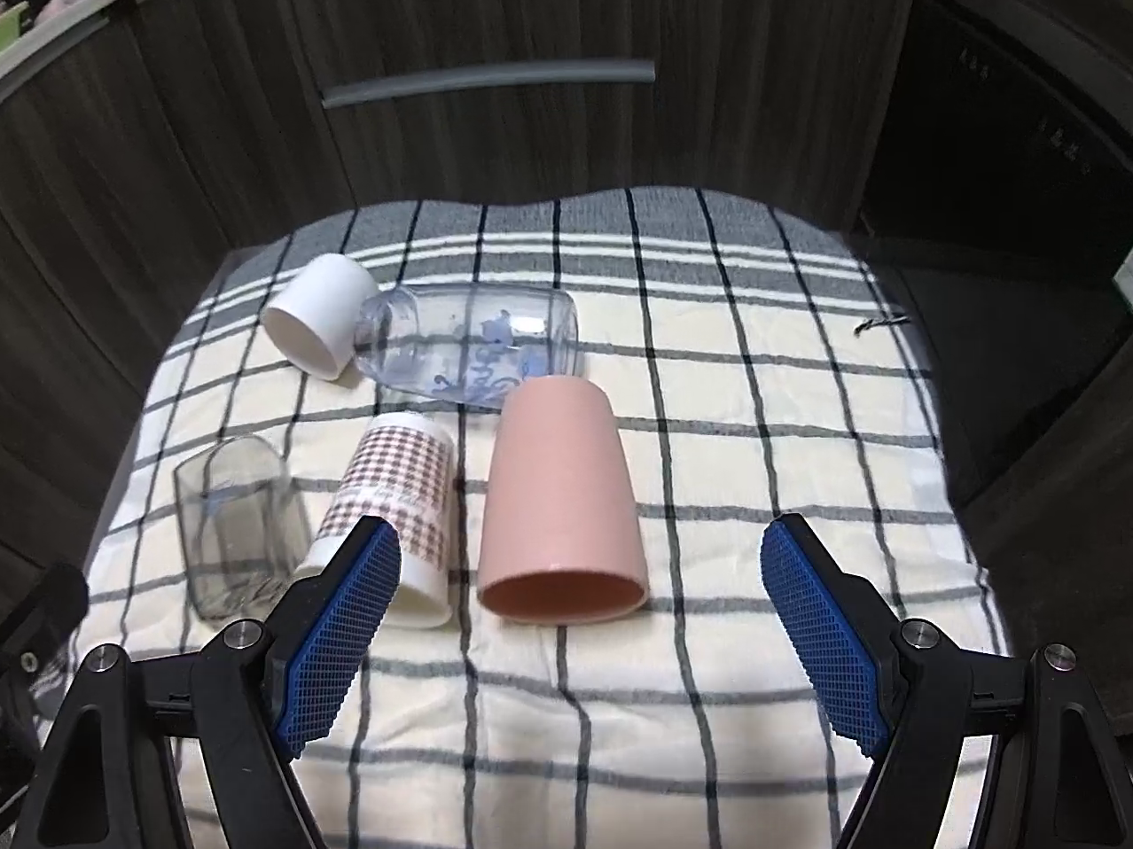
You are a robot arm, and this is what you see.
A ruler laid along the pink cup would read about 12.1 cm.
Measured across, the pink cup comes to 6.6 cm.
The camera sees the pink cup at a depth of 21.6 cm.
